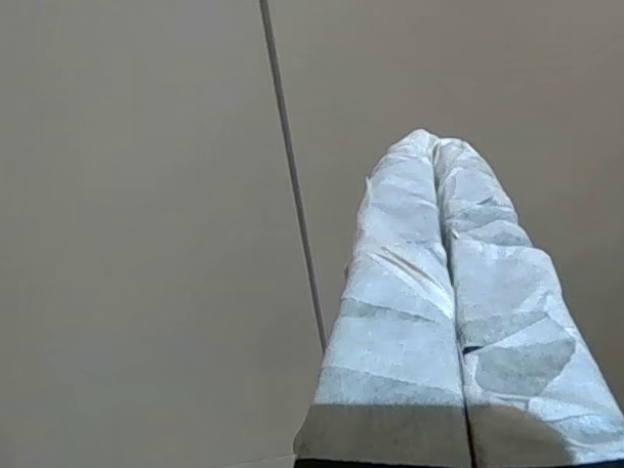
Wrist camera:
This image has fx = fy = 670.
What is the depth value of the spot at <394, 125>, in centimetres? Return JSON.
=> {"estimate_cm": 52.4}
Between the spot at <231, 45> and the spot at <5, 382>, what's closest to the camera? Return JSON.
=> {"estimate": "spot at <231, 45>"}
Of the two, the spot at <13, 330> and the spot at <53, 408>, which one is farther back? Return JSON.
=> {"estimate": "spot at <53, 408>"}
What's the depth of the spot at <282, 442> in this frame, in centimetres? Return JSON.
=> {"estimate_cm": 94.5}
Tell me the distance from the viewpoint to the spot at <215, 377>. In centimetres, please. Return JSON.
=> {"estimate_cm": 80.5}
